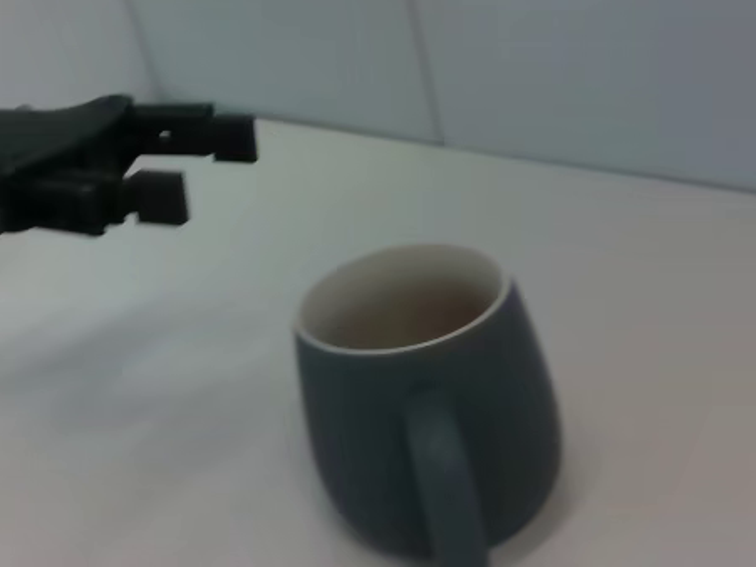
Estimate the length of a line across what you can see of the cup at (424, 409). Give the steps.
Actual size ≈ 8.7 cm
Edge pixels: (310, 432), (550, 384)
Size in the image = √((550 − 310)² + (432 − 384)²) = 245 px
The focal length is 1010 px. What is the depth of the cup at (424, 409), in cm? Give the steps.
Depth = focal length × actual size / size in the image = 1010 × 8.7 / 245 = 35.9 cm
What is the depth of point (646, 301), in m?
0.481
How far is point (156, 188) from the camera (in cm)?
40.5
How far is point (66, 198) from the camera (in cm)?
38.0
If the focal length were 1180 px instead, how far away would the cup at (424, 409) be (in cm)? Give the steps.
Depth = focal length × actual size / size in the image = 1180 × 8.7 / 245 = 41.9 cm
